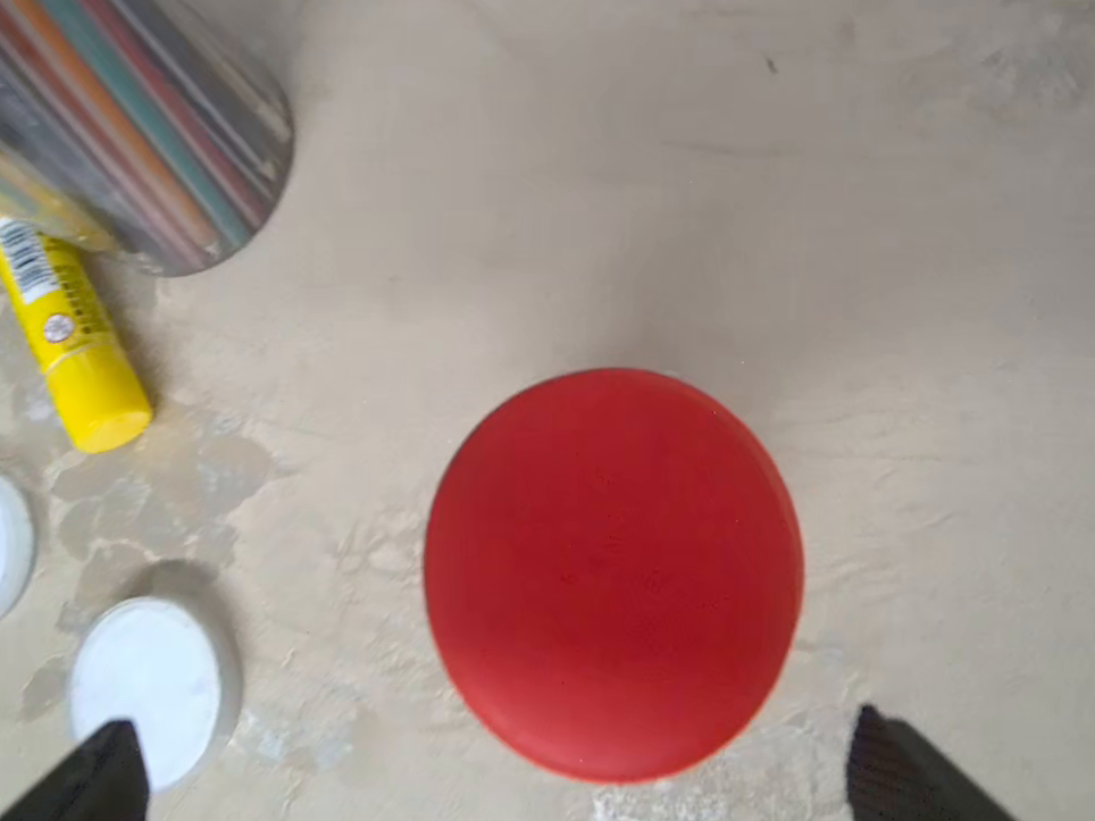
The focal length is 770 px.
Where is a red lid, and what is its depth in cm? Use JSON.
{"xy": [610, 538], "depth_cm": 13.6}
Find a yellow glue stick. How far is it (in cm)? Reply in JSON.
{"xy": [102, 407], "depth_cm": 25.3}
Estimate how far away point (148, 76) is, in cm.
20.9
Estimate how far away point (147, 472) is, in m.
0.267
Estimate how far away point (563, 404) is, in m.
0.141
